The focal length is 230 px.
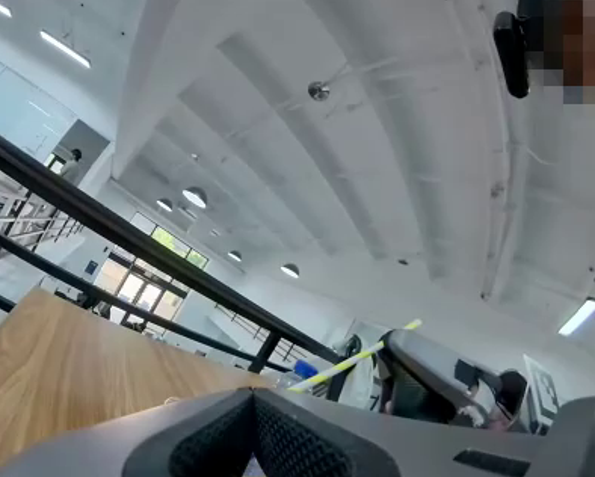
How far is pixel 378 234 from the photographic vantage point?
5286 millimetres

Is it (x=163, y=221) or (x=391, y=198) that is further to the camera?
(x=163, y=221)

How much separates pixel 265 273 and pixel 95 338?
7163 millimetres

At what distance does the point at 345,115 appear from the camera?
323.8 cm

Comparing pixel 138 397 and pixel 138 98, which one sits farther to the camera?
pixel 138 98

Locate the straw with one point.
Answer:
(355, 360)

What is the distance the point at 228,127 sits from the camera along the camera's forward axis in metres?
4.260

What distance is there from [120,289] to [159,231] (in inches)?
90.74

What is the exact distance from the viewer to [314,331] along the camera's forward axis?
6.191 m

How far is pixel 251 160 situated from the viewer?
485.9 centimetres

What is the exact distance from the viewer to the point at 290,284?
7.056 meters

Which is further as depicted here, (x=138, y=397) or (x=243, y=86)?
(x=243, y=86)

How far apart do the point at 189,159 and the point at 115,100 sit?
92.10 inches

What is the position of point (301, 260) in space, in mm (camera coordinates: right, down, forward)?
(128, 686, 7303)

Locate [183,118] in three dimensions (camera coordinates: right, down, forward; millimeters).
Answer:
(-2257, -2631, 4295)

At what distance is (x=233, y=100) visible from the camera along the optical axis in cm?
364.0

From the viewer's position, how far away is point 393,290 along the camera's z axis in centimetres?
576.7

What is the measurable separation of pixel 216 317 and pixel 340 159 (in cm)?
590.7
